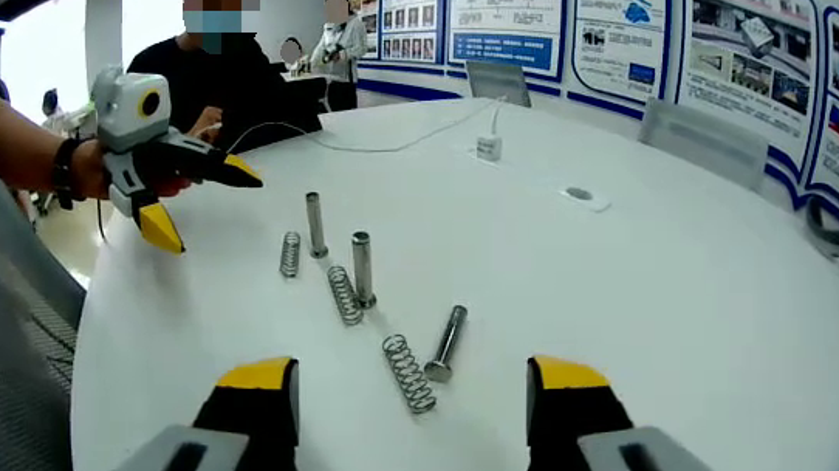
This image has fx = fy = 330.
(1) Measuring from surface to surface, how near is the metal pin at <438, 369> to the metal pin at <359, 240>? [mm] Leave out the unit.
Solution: 57
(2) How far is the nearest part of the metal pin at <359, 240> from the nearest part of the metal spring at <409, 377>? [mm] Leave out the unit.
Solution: 33
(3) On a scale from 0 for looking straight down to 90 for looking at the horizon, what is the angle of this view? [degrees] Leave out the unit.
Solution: 58
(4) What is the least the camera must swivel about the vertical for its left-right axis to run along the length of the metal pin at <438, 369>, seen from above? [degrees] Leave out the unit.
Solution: 68
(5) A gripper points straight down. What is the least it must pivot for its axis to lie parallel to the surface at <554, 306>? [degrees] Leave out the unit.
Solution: 90
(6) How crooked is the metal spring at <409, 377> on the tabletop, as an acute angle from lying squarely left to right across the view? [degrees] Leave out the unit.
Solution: 67
